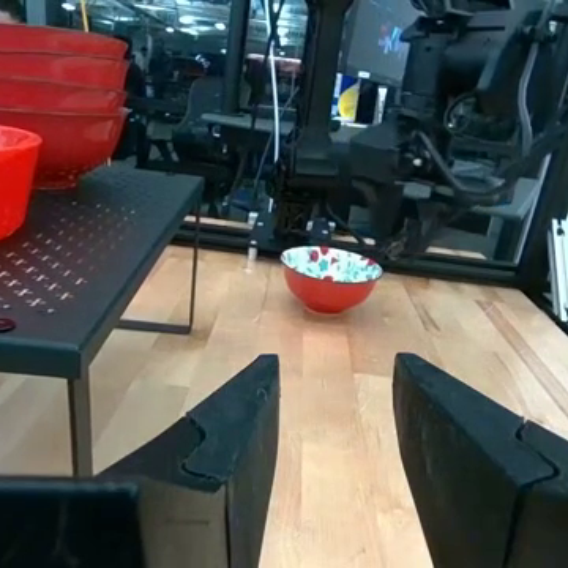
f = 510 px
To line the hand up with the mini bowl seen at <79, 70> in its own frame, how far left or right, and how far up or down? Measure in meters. left by 0.143 meters / up by 0.076 meters
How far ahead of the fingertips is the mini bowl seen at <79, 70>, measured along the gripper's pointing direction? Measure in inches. approx. 10.3 inches
